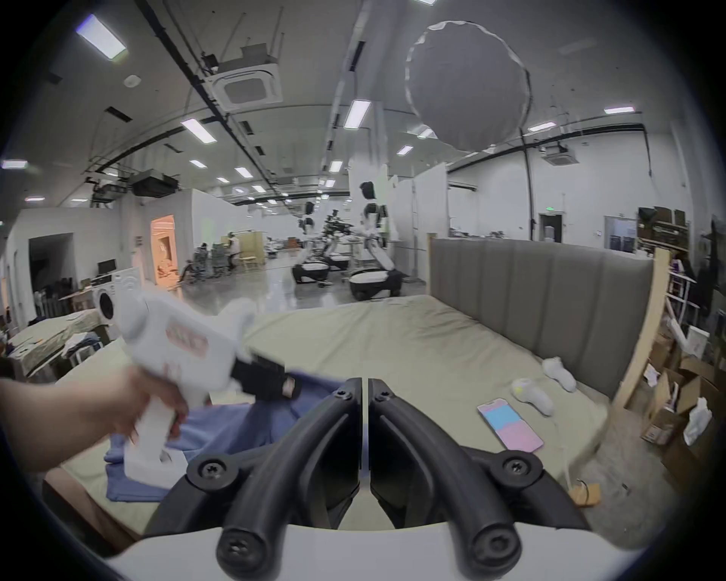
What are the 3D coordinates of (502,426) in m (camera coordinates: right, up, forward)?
(0.289, -0.281, 0.324)

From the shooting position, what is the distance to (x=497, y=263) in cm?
70.0

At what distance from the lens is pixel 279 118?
211.34 inches

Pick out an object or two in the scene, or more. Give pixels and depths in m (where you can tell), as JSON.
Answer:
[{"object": "shirt", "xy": [235, 429]}, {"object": "phone", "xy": [511, 427], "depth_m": 0.315}]

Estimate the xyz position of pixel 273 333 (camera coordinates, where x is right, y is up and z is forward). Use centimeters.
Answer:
(-38.7, -18.5, 87.3)

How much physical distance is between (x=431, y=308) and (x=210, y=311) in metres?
3.313

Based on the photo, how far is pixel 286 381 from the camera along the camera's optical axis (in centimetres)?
26.7

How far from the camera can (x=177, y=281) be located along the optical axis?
5536 millimetres

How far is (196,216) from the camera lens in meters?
5.637

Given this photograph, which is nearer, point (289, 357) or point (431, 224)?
point (289, 357)

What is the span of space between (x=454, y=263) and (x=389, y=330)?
0.464 metres

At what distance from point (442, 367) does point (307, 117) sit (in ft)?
26.678

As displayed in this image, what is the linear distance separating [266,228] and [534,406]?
9.078 m

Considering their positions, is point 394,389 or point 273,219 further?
point 273,219

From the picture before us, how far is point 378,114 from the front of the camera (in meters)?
5.349

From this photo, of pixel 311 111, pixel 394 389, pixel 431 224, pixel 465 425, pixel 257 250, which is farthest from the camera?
pixel 257 250

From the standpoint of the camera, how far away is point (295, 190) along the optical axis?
8382 mm

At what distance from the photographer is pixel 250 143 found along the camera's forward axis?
655.6cm
